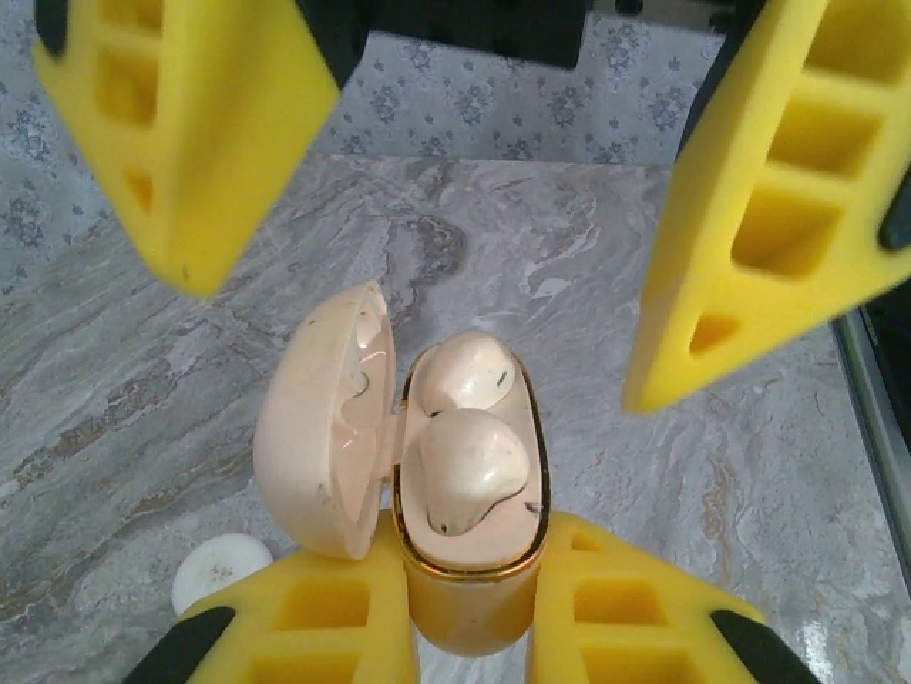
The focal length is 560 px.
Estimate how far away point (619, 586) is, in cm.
7.1
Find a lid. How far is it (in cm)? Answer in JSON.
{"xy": [328, 431], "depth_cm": 6.5}
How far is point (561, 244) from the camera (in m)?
0.499
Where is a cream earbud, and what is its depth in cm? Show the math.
Location: (473, 455)
Edge pixels: (467, 409), (482, 516)
Size in the image = √((482 − 467)² + (516 − 409)²) = 108 px
Real size ≈ 1.3 cm
Distance from the camera = focal length × real size / size in the image = 560 × 1.3 / 108 = 6.7 cm
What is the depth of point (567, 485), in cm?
32.1
